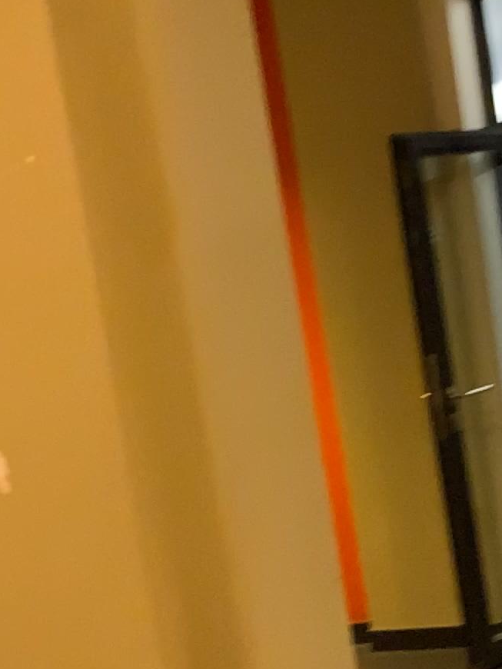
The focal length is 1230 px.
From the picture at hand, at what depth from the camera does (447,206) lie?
15.2 ft

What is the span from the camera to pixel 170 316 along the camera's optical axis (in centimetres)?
244

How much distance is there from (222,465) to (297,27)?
111 inches

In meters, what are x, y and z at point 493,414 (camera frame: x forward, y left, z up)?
(4.71, -0.94, -0.31)

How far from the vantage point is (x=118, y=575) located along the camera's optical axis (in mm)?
2383

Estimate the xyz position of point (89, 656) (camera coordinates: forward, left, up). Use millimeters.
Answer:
(2432, 317, -634)

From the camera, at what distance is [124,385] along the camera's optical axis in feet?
7.92

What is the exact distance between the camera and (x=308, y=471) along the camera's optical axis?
280 centimetres

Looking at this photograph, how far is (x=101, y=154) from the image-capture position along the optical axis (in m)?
2.42

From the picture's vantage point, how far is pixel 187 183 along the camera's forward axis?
247cm

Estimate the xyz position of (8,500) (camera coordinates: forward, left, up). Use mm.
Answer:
(2477, 479, -331)

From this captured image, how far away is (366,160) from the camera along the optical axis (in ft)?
15.8

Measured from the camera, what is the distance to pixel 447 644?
15.8 ft
